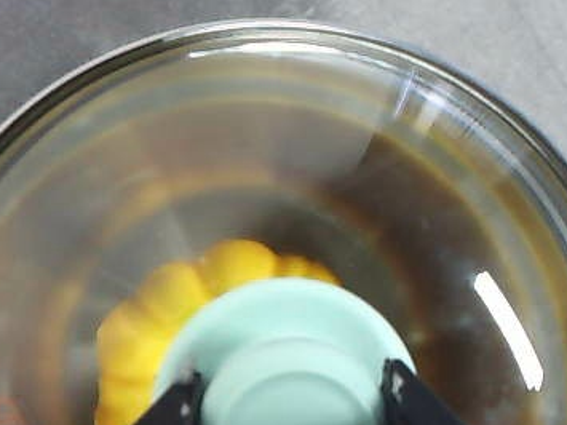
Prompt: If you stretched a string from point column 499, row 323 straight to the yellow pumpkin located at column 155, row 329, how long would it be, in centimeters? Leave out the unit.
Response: 7.7

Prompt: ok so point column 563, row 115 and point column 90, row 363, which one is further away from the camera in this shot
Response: point column 563, row 115

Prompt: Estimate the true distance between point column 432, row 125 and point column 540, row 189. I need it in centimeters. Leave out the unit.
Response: 2.8

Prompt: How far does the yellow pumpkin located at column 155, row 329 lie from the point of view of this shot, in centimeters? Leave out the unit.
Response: 16.7

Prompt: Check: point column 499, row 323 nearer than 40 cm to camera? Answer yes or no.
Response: yes

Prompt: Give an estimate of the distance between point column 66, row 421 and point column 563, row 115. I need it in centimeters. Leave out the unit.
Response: 25.0

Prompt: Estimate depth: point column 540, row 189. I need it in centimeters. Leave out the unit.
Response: 16.0

